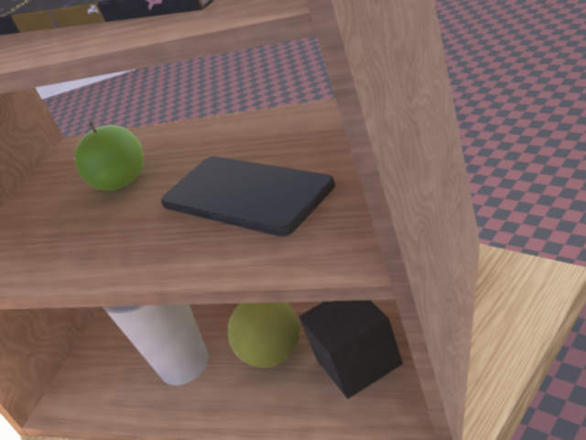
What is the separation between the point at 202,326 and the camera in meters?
0.723

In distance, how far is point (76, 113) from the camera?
3139mm

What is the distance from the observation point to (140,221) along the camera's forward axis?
575 mm

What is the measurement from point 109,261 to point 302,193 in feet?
0.528

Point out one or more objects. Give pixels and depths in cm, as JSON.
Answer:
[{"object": "ball", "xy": [264, 333], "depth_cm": 60.8}]

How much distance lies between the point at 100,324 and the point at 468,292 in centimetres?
40.9

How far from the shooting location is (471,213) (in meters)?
0.669

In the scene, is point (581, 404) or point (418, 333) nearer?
point (418, 333)

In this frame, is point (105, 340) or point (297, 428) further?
point (105, 340)

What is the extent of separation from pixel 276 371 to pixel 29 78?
0.358 metres

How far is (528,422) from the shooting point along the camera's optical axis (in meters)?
1.249

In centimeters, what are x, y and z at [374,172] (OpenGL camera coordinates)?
(4.4, 2.5, -37.3)

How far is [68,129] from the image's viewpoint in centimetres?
301.3

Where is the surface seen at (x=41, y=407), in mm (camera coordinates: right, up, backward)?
(-254, -189, -700)

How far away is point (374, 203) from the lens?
0.386 meters

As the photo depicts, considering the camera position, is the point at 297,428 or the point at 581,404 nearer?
the point at 297,428

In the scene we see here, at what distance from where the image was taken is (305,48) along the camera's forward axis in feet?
9.622

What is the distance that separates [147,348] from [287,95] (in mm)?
2078
